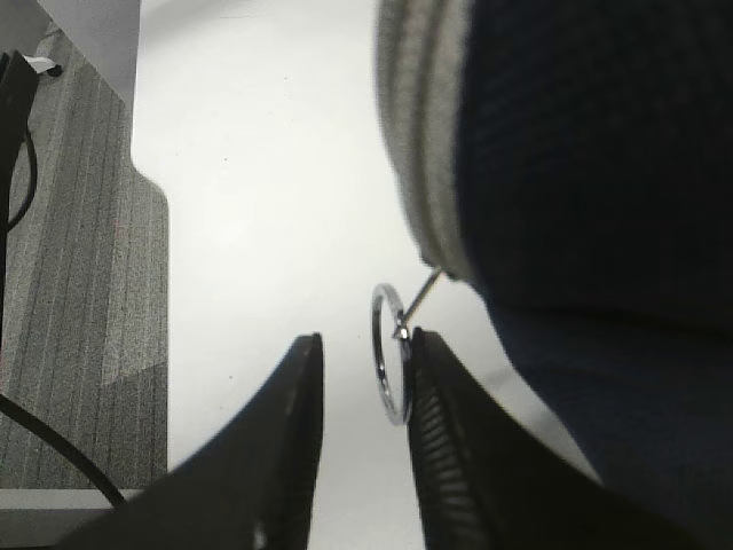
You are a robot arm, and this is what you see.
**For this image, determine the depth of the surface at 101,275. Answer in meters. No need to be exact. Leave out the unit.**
1.39

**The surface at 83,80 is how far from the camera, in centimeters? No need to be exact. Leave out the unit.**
211

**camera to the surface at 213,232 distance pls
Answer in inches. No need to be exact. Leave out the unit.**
10

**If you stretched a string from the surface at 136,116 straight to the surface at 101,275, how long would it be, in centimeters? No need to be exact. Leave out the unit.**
117

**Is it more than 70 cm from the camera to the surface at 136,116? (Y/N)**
N.

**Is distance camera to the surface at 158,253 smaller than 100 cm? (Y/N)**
N.

